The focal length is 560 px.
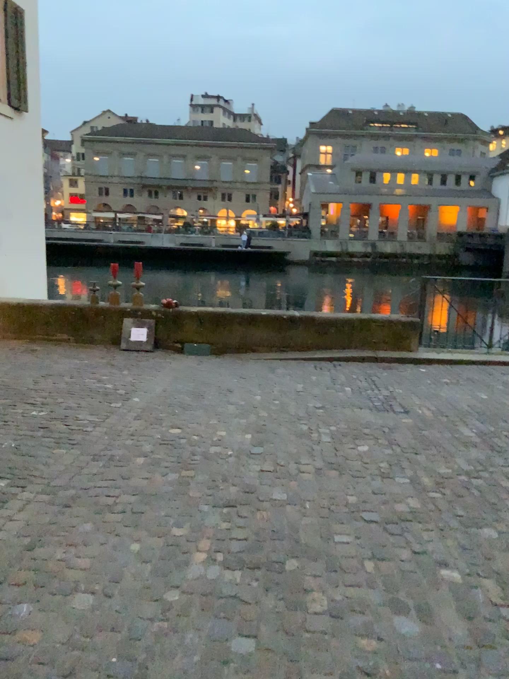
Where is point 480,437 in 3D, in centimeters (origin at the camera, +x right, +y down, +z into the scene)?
(173, 81, 428)

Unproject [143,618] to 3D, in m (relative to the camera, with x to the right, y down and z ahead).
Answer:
(-0.40, 1.05, 2.05)

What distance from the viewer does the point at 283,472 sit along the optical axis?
3508 mm

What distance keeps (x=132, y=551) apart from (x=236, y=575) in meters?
0.50

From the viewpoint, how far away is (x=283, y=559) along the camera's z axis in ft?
8.14

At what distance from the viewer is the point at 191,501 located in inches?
120

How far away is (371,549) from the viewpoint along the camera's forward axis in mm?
2598

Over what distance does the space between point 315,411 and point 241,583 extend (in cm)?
268

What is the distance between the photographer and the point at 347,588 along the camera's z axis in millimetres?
2277

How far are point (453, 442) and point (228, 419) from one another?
5.76ft

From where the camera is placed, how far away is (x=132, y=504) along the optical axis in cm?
300

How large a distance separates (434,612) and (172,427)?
8.65 ft

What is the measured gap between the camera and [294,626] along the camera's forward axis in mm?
2033

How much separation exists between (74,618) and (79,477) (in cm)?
139

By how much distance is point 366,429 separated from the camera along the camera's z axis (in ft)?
14.5

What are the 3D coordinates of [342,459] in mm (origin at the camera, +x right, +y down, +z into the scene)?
(595, 851, 3766)

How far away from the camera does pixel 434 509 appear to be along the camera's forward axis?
3025 mm

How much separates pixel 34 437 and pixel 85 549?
1739 mm
